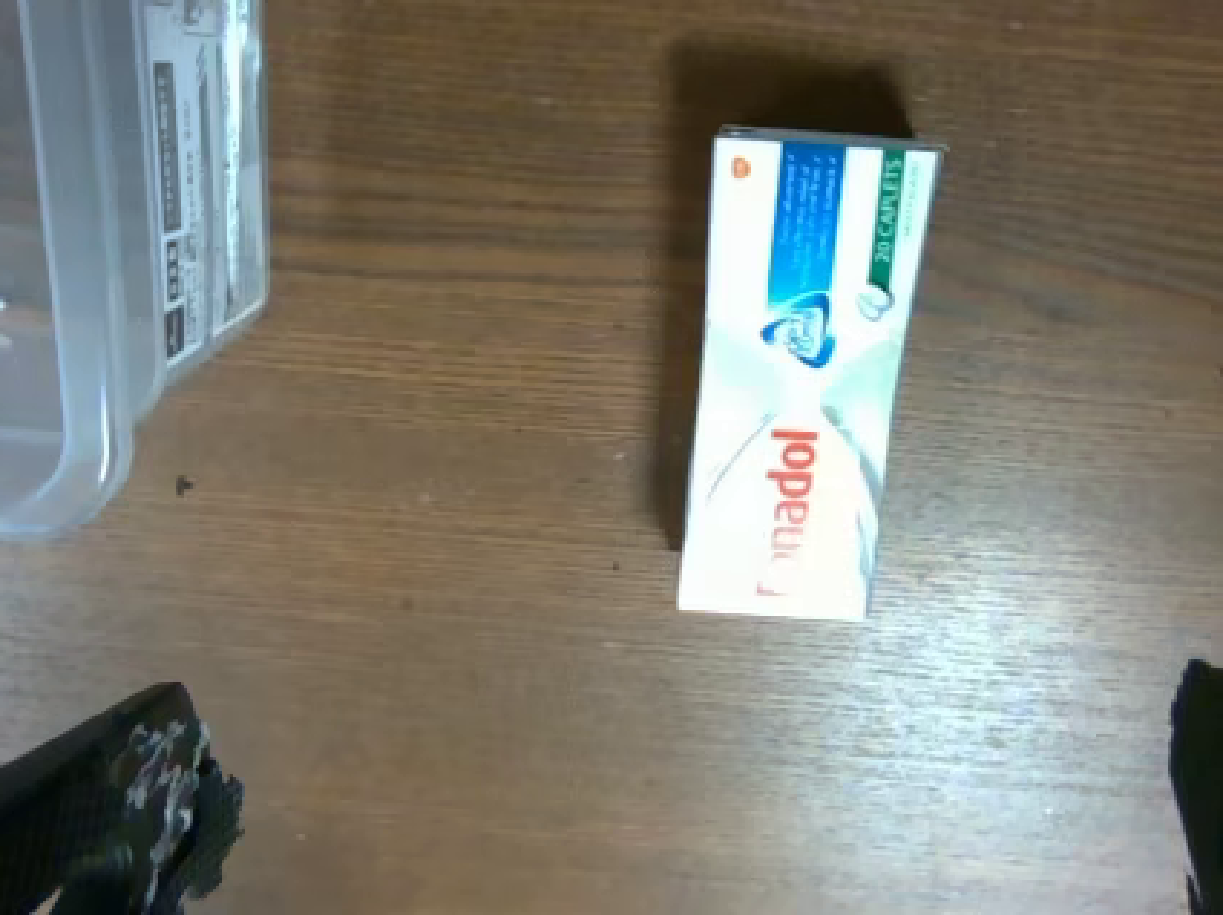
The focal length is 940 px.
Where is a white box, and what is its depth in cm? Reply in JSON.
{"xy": [821, 197], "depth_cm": 20.9}
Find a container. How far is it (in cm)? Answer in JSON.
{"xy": [4, 191], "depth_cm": 23.7}
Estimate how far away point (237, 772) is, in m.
0.295
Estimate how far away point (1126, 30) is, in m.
0.225
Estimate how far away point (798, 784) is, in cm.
29.6
